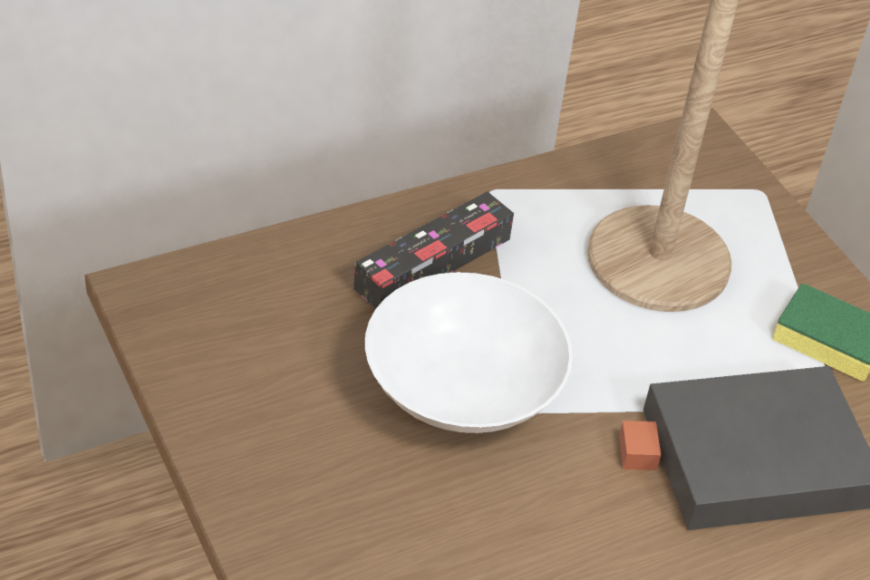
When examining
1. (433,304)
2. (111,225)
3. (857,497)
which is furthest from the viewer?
(111,225)

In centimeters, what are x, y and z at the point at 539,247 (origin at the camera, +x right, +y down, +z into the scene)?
(10.6, -4.3, 162.2)

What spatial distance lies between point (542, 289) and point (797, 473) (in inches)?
12.69

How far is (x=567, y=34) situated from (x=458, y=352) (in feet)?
2.31

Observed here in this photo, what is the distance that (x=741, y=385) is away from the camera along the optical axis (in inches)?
57.50

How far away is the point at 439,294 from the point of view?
4.968 ft

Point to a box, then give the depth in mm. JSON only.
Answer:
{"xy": [759, 447], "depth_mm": 1411}

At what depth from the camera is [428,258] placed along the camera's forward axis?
5.061 feet

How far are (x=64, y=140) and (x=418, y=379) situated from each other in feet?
1.93

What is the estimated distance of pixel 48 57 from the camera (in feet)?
5.69

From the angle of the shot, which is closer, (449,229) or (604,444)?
(604,444)

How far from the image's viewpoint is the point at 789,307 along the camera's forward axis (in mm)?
1548

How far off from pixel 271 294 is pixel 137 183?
0.44 m

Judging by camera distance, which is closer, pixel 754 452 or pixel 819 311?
pixel 754 452

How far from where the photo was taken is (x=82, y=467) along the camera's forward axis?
7.179ft

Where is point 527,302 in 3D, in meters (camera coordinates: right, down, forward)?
(0.087, 0.011, 1.504)

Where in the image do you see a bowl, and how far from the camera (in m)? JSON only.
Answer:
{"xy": [468, 352], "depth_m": 1.509}

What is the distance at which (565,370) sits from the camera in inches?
56.85

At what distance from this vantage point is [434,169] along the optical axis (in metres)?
2.13
